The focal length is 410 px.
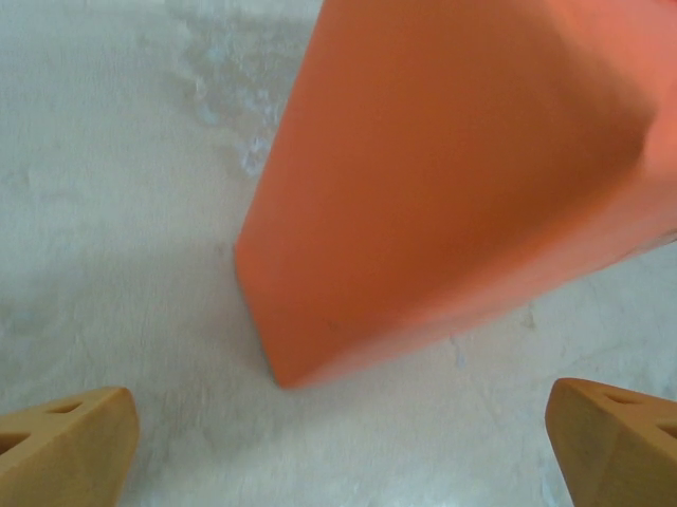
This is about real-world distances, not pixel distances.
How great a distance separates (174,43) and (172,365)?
0.525 feet

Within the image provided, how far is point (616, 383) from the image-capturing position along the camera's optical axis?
25.0 cm

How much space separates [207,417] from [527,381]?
16.8 cm

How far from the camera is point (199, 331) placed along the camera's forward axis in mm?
166

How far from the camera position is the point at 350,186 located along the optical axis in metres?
0.09

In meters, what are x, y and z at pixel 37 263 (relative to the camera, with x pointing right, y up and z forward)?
(-0.111, -0.005, 0.152)

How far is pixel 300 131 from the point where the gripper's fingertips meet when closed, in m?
0.07

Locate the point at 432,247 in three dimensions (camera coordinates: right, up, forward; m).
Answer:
(0.017, 0.001, 0.071)

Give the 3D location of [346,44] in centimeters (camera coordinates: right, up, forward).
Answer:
(0.2, 4.0, 7.9)

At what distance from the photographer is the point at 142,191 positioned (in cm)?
17.7

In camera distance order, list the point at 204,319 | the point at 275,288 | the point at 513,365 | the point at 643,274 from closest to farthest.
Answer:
the point at 275,288
the point at 204,319
the point at 513,365
the point at 643,274

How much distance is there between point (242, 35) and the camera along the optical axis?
0.23 meters

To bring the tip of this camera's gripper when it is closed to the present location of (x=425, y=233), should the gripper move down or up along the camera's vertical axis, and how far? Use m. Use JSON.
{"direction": "up", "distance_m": 0.037}

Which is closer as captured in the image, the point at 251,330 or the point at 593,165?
the point at 593,165

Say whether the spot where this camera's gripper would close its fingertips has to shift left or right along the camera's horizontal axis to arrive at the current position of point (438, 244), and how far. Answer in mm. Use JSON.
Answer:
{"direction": "right", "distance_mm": 17}

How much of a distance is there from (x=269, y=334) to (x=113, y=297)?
2.44 inches

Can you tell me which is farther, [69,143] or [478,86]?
[69,143]

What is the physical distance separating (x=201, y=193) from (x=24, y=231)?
6.8cm

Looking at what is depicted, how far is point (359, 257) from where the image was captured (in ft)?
0.30

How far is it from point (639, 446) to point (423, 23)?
0.248 feet

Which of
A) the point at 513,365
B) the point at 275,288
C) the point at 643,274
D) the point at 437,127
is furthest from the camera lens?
the point at 643,274

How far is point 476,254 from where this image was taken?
6.3 cm

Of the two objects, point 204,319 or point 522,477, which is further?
point 522,477

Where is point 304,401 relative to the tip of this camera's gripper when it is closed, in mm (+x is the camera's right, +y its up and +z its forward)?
(-13, -29, 79)

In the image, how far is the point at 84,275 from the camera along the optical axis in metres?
0.16

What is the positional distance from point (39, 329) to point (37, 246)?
0.03 m

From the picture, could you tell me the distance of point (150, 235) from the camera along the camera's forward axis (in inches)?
6.77
